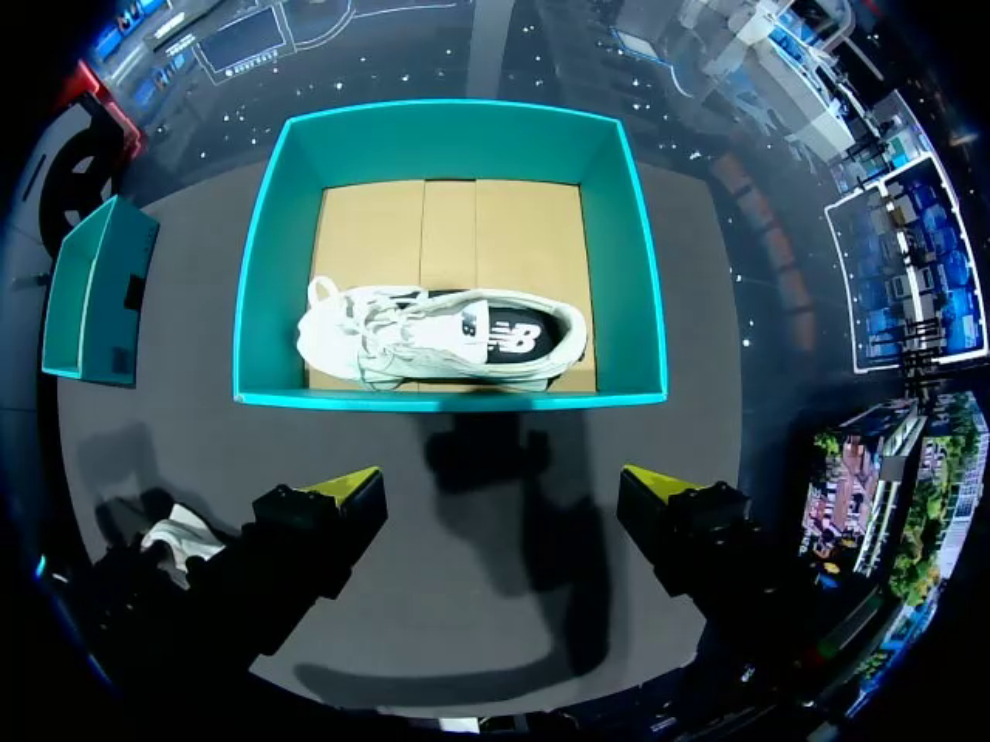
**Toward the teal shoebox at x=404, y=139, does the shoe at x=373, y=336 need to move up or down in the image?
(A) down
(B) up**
B

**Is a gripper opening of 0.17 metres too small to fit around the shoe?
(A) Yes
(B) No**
B

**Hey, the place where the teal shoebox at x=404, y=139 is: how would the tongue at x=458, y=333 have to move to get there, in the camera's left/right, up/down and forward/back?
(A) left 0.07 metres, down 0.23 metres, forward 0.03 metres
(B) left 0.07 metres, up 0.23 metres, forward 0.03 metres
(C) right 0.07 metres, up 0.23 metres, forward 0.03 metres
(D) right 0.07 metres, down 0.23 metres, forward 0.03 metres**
B

